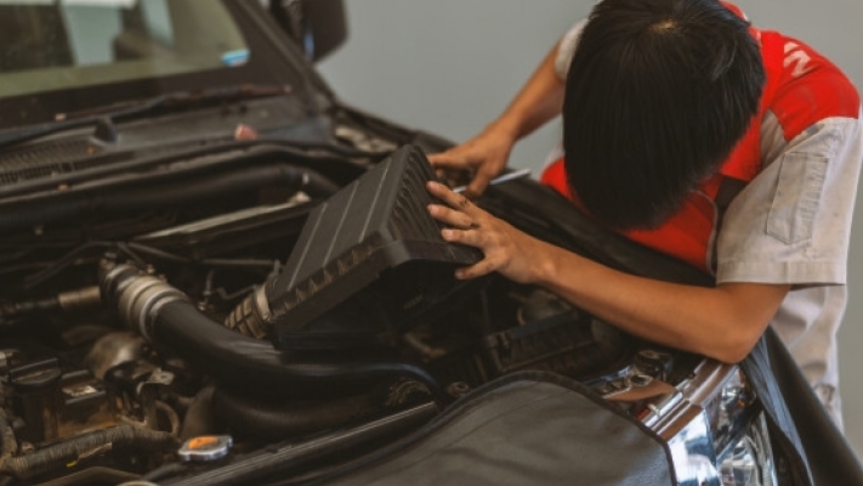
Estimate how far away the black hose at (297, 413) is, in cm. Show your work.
Edge pixels: (212, 407), (382, 410)
Actual size ≈ 19.8 cm
Size in the image = √((382 - 212)² + (410 - 407)²) = 170 px
Focal length ≈ 1050 px
Depth = focal length × actual size / size in the image = 1050 × 19.8 / 170 = 122.3 cm
